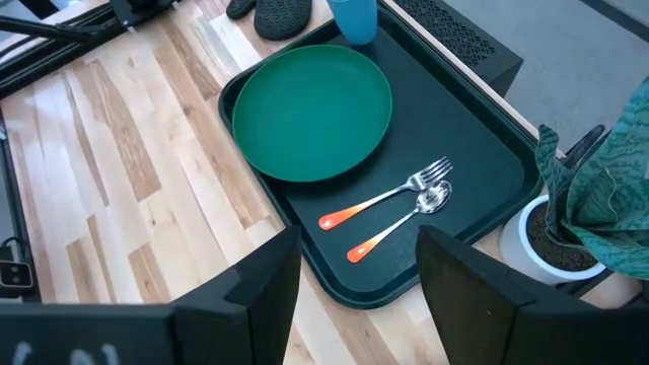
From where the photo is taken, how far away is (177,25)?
2.257ft

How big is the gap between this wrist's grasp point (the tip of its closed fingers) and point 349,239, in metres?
0.358

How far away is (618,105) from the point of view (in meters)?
1.594

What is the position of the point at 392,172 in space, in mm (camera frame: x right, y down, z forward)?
(101, -16, 492)

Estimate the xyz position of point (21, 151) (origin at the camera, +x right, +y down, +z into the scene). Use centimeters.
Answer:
(-57.1, -6.0, 60.7)

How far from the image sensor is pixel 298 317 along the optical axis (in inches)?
17.02

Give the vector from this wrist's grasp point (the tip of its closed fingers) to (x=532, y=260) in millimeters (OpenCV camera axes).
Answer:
(217, 65, 246)

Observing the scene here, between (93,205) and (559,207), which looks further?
(93,205)

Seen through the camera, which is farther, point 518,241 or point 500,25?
point 500,25

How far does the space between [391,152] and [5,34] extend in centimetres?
89.6

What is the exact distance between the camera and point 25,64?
2.238 feet

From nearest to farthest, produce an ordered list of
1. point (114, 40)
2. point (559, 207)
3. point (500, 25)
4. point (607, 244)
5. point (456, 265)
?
point (456, 265), point (607, 244), point (559, 207), point (114, 40), point (500, 25)

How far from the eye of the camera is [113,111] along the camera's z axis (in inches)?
24.33

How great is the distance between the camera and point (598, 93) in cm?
163.4

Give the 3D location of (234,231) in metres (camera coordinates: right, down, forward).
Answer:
(-0.137, 0.072, 0.492)

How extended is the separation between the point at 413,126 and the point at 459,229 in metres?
0.175

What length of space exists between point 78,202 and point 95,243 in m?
0.091

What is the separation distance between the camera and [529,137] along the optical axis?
1.549 ft

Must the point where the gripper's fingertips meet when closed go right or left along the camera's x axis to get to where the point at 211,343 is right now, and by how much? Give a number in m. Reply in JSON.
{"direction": "left", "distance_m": 0.025}

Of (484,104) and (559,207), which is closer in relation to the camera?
(559,207)

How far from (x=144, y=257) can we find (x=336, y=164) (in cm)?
32.5

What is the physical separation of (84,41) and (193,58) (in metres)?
0.248

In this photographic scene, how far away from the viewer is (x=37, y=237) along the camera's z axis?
53.3 centimetres

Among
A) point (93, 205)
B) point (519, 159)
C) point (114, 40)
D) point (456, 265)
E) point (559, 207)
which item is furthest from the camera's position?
point (114, 40)

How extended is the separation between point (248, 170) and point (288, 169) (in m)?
0.069

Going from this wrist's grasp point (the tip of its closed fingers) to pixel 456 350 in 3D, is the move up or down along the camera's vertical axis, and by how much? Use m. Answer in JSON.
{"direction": "down", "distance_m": 0.022}

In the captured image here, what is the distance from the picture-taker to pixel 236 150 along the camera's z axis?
0.547 m
